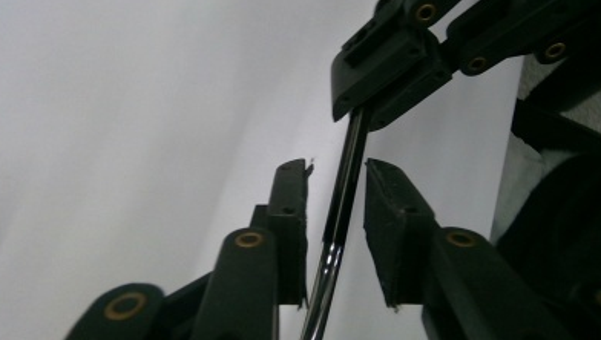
Depth-wise, pixel (540, 271) exceeds pixel (463, 37) by 0.181 m.
Of pixel (581, 183) and pixel (20, 89), nearest the camera position is pixel (20, 89).
Pixel (63, 328) is at a depth of 0.175 m.
In this image, the depth of pixel (103, 276) is roughly 0.182 m.
From where the picture was taken, pixel (213, 147) is about 0.200 m away.
